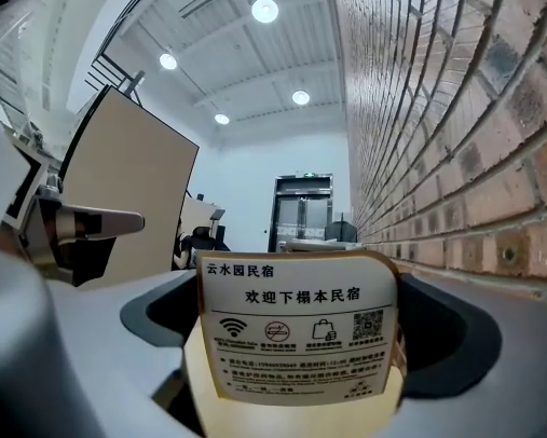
Please compare the card stand @ (299, 339) and pixel (181, 84) and say which is nearer to the camera.

the card stand @ (299, 339)

So how far away from us is pixel (241, 244) in this picture? Use centimeters.

504 cm

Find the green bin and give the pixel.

not in frame

